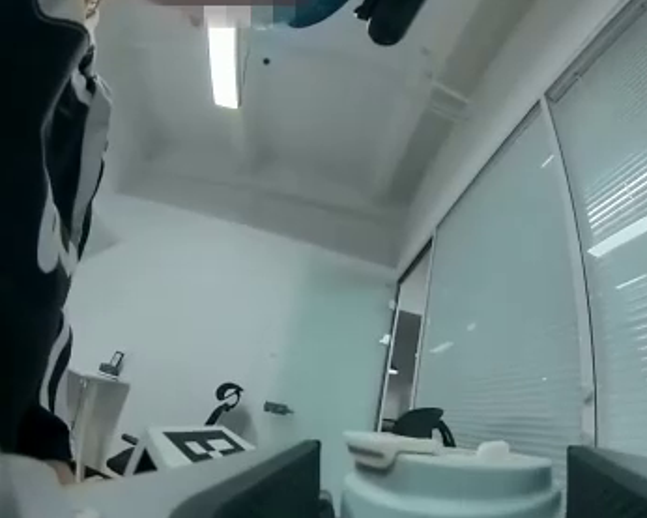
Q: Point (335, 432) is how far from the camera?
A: ~2.03 m
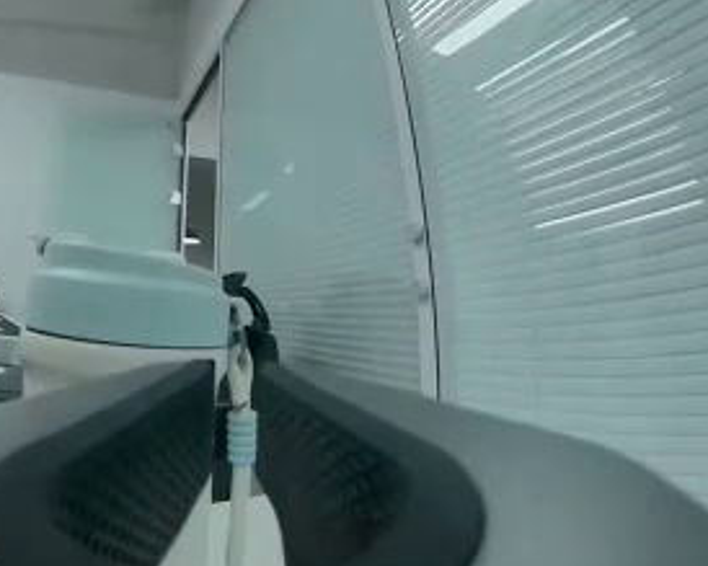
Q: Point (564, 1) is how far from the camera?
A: ~0.45 m
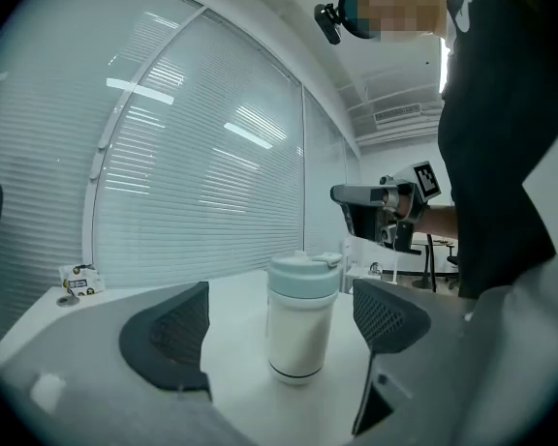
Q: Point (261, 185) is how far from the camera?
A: ~0.76 m
